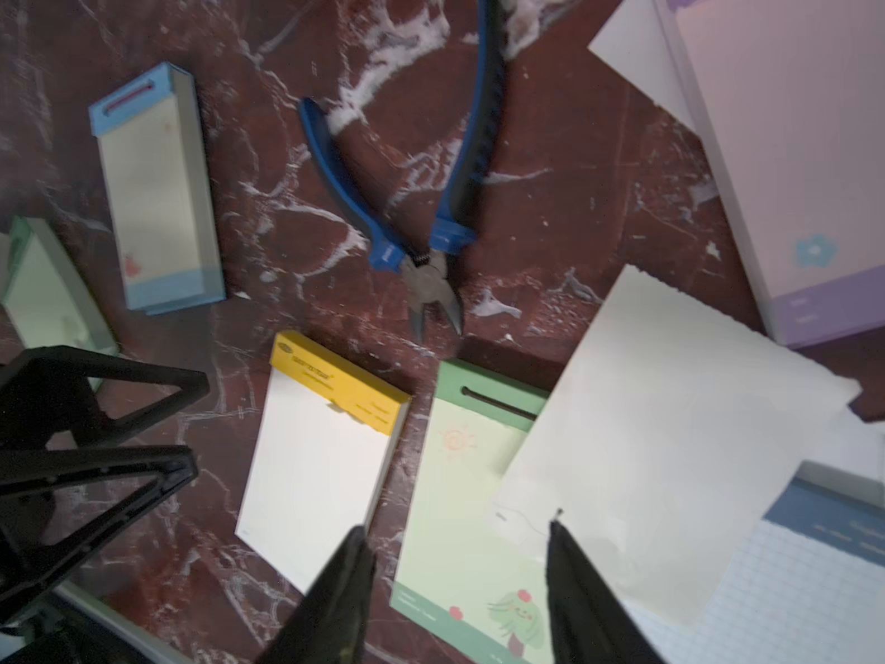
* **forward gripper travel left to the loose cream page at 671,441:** 6.0 centimeters.
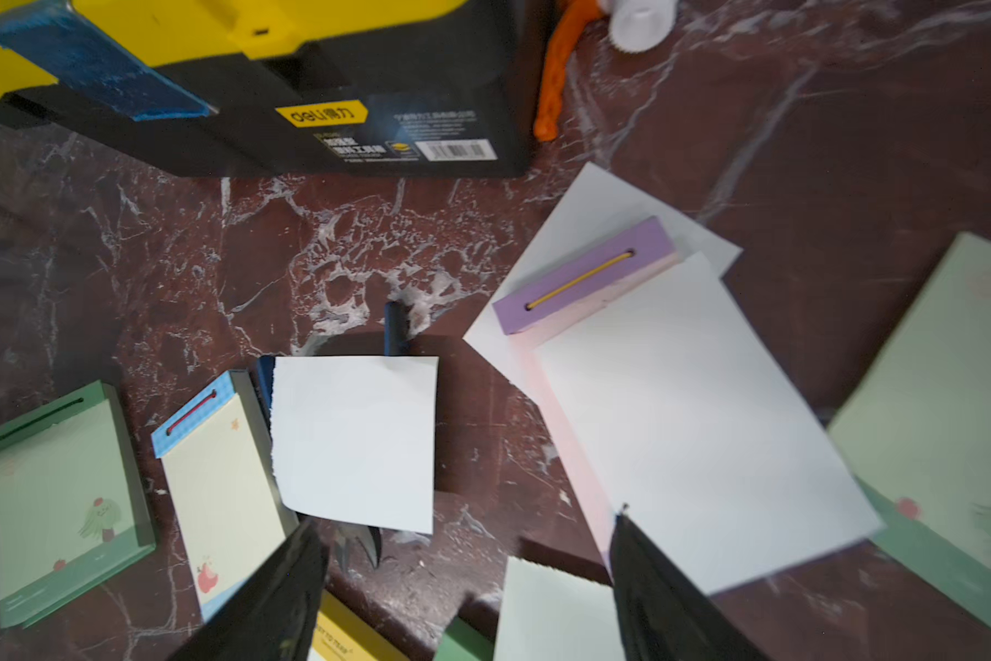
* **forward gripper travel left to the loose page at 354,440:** 11.2 centimeters.
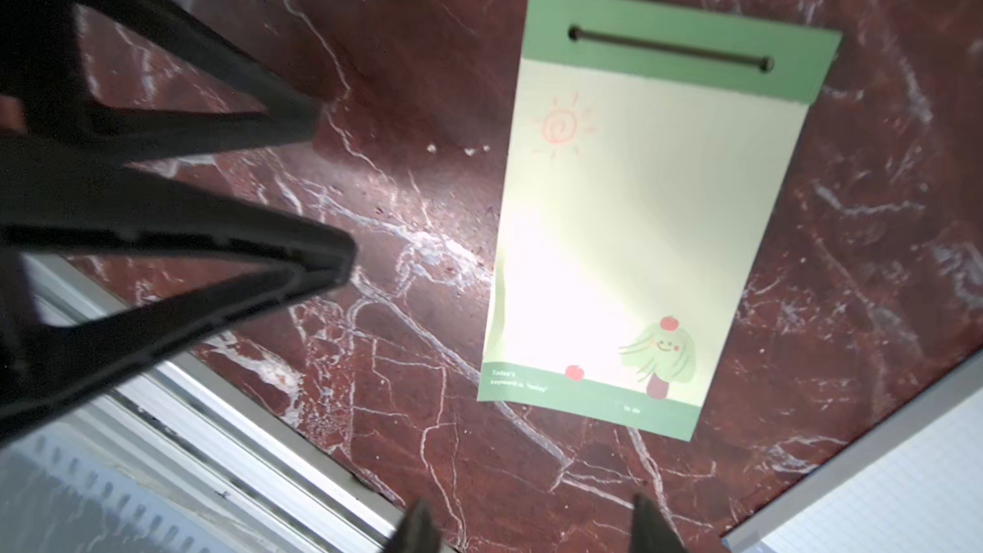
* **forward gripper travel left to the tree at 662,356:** 7.9 centimeters.
